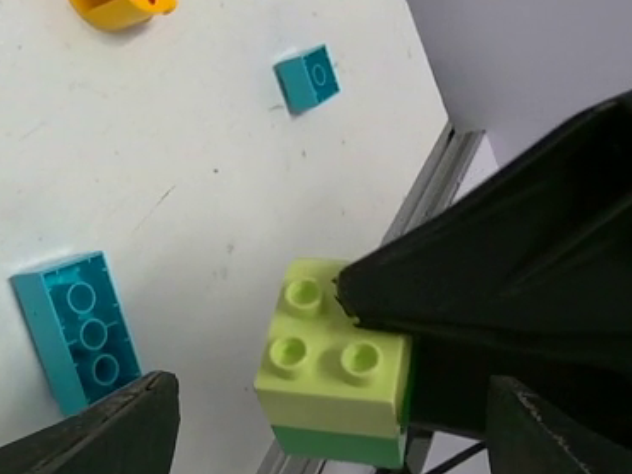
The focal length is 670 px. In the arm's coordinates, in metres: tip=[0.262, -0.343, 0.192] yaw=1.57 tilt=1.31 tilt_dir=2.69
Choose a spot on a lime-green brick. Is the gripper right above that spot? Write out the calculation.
Lime-green brick: at (334, 377)
Spot straight below the gripper: (329, 386)
Error right in the picture: about -0.003 m
Error up in the picture: about 0.002 m
Picture right, in the arm's axes = (cos(yaw), sin(yaw)) = (cos(1.57), sin(1.57)) = (0.001, 1.000)
Picture up, in the arm's axes = (-sin(yaw), cos(yaw)) = (-1.000, 0.001)
Move = error right * picture right + error up * picture up = -0.003 * (0.001, 1.000) + 0.002 * (-1.000, 0.001) = (-0.002, -0.003) m
New position = tip + move = (0.262, -0.343) + (-0.002, -0.003) = (0.260, -0.346) m
Length of the move = sqrt((-0.002)^2 + (-0.003)^2) = 0.004 m
Lined up (within 0.02 m)? 0.004 < 0.02, so yes
